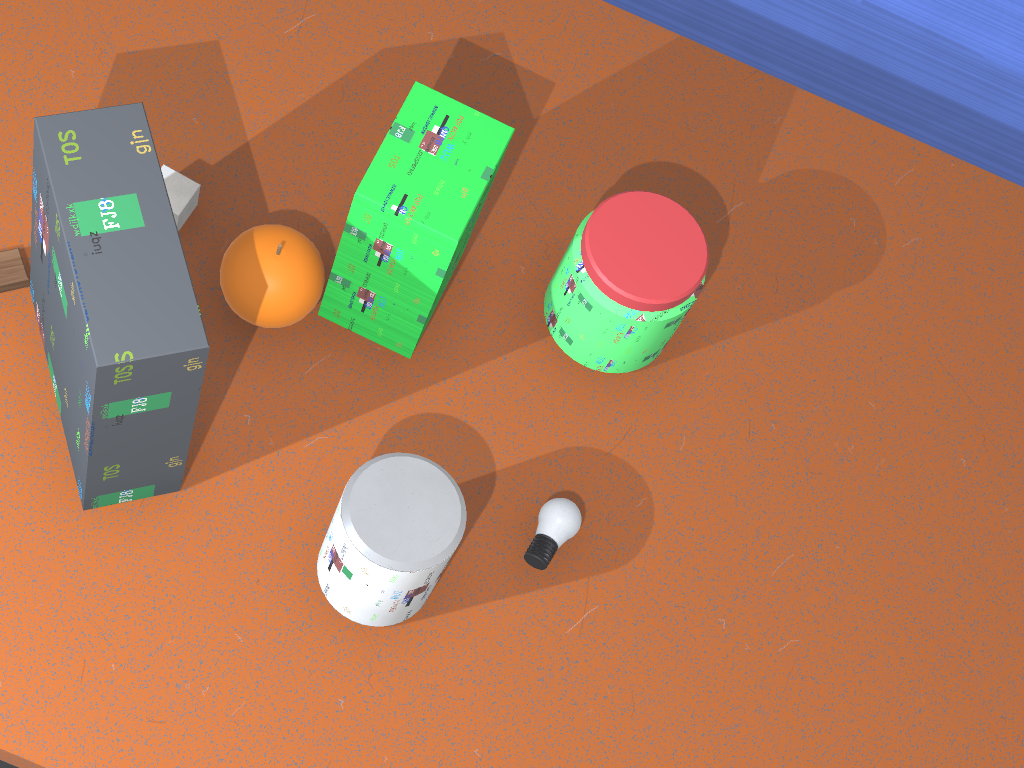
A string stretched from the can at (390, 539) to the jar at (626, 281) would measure 0.8 feet.
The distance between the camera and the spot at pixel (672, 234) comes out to 4.3 feet.
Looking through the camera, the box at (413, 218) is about 3.9 feet away.
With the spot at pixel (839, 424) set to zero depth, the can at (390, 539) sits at -0.7 feet.
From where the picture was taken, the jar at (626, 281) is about 4.2 feet away.
